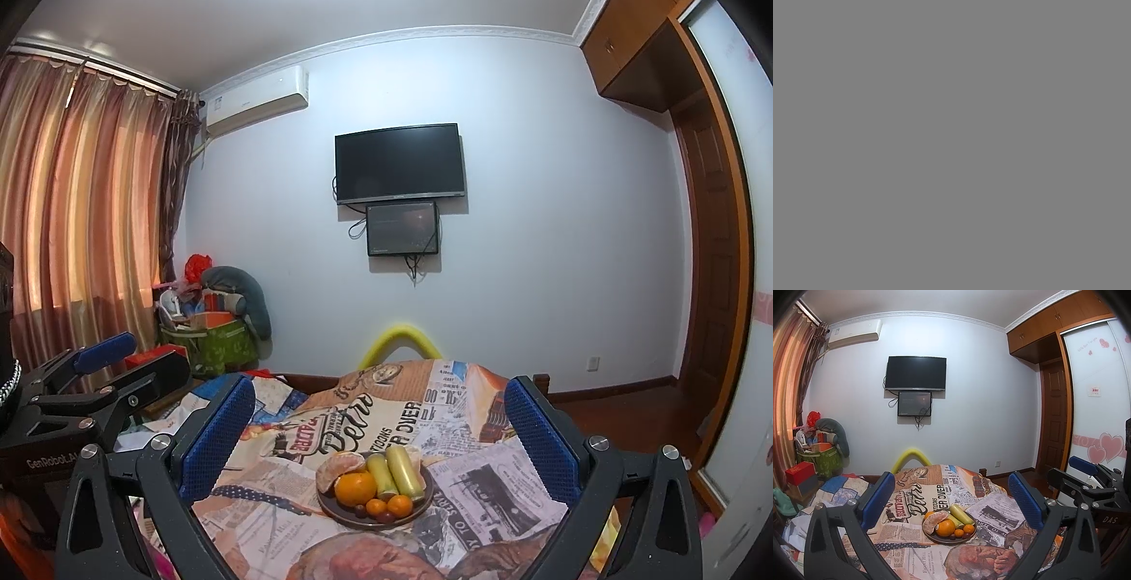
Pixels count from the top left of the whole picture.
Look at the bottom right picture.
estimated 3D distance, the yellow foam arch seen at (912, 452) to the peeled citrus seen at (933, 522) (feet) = 4
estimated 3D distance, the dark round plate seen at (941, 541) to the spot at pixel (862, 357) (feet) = 7
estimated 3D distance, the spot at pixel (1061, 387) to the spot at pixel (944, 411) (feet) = 6
